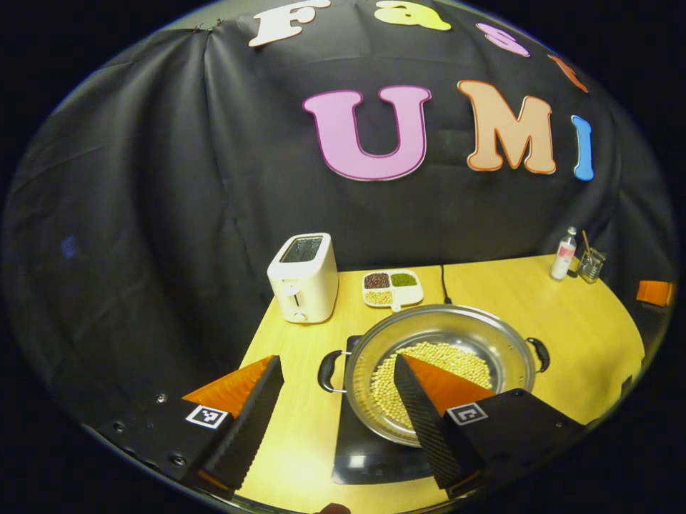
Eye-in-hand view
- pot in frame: Y
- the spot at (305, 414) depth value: 28.4 cm
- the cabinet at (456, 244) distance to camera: Cabinet not found
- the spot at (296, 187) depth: 57.4 cm
